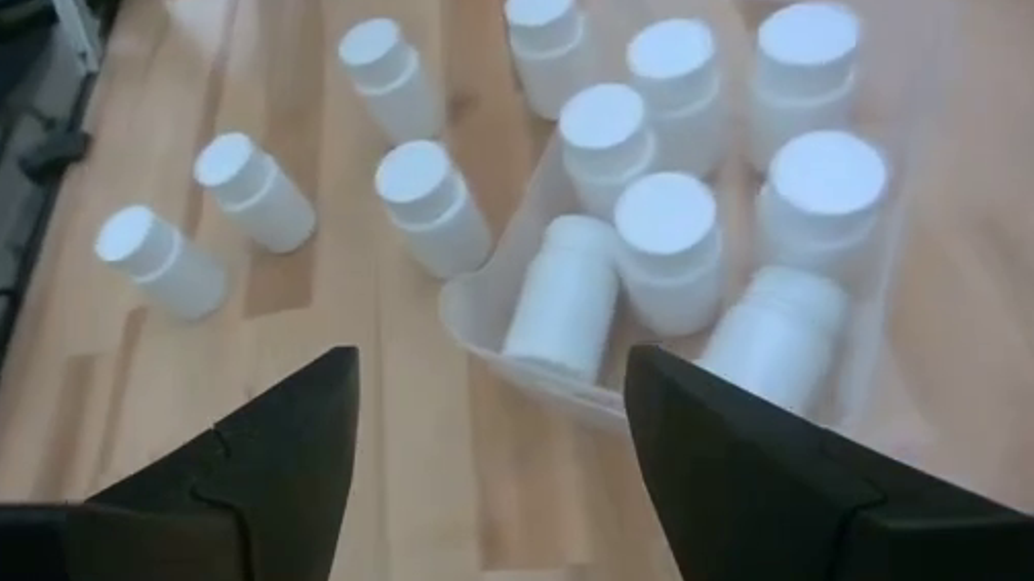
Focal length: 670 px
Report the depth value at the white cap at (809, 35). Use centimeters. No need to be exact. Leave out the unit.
26
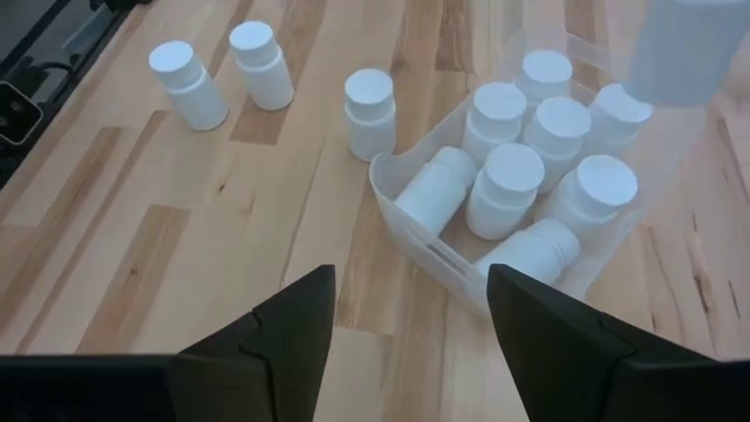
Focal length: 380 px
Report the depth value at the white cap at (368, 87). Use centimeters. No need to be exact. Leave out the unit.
28
